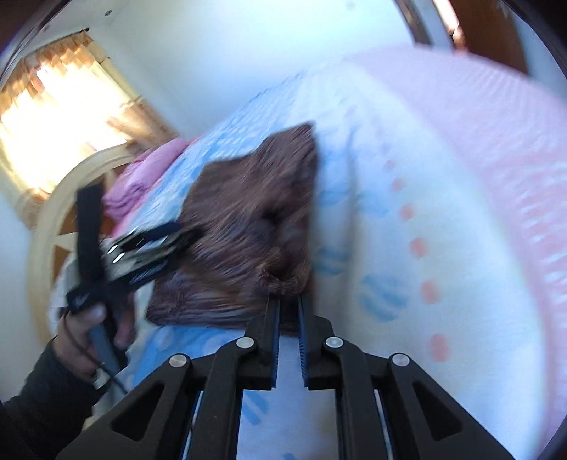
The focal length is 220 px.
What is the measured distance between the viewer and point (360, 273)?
0.462 ft

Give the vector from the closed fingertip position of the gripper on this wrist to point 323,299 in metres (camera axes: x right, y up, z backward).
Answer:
(0.024, -0.002, -0.015)

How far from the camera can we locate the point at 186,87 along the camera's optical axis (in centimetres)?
171.6

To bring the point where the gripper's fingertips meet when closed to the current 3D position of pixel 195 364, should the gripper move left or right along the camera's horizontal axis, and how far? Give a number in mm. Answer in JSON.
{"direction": "left", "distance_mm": 35}

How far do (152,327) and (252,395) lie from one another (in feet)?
0.60

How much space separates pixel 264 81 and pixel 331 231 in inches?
86.81

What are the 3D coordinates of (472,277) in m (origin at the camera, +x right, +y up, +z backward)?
(0.112, -0.021, -0.095)

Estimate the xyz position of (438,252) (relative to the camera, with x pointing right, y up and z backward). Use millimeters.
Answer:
(99, -6, -118)

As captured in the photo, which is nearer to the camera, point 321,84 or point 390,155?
point 390,155

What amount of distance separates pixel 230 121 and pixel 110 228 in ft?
3.38

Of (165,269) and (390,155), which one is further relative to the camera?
(390,155)

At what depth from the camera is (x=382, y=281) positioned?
0.13m

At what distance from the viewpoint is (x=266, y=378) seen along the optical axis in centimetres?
6.4

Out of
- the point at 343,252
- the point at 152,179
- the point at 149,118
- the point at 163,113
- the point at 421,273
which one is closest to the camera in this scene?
the point at 421,273

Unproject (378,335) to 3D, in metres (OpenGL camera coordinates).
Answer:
(0.053, -0.053, -0.110)

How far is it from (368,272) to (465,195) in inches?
4.05

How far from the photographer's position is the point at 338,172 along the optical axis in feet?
0.72

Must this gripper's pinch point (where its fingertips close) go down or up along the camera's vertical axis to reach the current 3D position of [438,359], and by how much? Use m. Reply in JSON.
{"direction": "down", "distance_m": 0.025}

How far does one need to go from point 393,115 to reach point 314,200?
0.19 m

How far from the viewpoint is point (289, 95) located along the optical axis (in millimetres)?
608

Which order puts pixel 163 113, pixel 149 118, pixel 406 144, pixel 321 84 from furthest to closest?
pixel 163 113 → pixel 149 118 → pixel 321 84 → pixel 406 144

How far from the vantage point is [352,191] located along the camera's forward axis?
0.19 metres

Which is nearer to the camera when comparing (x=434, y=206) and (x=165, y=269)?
(x=434, y=206)

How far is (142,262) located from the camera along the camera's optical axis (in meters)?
0.16

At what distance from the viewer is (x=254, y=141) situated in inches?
17.20

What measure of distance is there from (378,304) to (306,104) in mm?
482

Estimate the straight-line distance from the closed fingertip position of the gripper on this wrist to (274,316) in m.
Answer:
0.03
